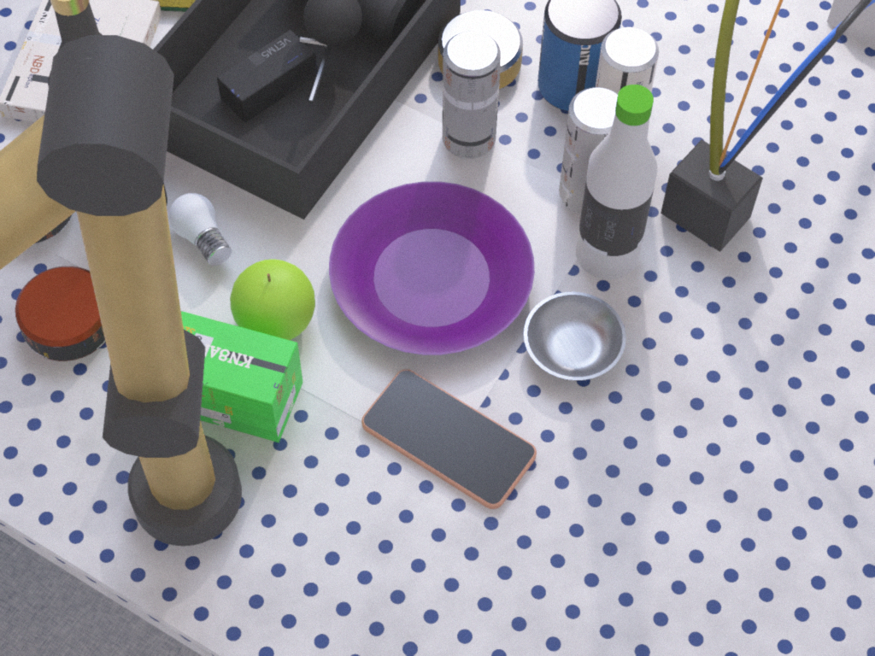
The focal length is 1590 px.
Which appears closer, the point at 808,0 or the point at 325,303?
the point at 325,303

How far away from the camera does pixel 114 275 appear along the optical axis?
39.70 inches

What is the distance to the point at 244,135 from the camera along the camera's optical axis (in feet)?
5.12

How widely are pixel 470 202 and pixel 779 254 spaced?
29.6 centimetres

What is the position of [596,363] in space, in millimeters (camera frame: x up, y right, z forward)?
(-32, 143, 1431)

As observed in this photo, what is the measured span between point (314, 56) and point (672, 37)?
1.214 ft

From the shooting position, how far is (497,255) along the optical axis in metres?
1.48

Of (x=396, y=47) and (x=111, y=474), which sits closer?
(x=111, y=474)

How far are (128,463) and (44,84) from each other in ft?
1.38

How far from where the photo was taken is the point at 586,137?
1.41m

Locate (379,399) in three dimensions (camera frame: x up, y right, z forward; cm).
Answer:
(-6.3, -5.1, 140.7)

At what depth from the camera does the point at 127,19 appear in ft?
5.28

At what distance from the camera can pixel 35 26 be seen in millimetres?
1602

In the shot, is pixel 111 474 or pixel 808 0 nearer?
pixel 111 474

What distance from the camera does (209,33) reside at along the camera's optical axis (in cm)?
159.9

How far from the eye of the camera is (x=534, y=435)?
55.13 inches

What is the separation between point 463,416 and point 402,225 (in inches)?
8.28
